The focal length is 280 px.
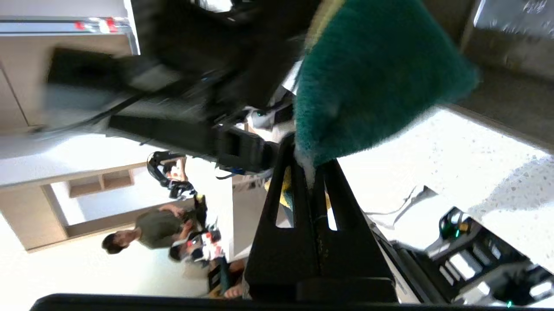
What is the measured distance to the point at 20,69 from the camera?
8.286 ft

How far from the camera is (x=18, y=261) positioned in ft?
9.58

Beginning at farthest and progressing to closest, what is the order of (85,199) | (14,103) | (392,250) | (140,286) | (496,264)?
1. (85,199)
2. (140,286)
3. (14,103)
4. (496,264)
5. (392,250)

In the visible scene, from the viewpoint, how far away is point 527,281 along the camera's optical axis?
0.89 meters

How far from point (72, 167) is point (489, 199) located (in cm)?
343.9

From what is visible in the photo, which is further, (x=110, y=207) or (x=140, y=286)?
(x=110, y=207)

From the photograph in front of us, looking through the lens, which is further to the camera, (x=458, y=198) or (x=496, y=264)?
(x=496, y=264)

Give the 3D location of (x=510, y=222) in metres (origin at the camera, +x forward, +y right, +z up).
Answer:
(0.268, 0.229, -0.067)

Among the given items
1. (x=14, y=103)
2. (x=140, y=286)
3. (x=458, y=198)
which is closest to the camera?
(x=458, y=198)

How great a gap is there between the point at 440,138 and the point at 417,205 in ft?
2.97

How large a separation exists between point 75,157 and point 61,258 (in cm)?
130.7

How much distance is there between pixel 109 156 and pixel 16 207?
95.6cm

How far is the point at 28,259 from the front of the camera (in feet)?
9.95

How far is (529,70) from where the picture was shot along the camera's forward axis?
1.287ft

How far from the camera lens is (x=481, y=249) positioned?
877 millimetres

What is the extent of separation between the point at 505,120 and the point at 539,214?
9.7 cm

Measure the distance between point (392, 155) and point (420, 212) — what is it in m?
0.85

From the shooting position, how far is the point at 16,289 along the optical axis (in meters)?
2.89

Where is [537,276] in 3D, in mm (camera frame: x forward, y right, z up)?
(874, 829, -389)

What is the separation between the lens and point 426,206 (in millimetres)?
1077

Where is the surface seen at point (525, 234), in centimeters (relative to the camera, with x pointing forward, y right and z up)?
(26.0, 23.5, -7.6)

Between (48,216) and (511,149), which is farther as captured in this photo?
(48,216)

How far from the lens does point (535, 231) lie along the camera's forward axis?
9.91 inches
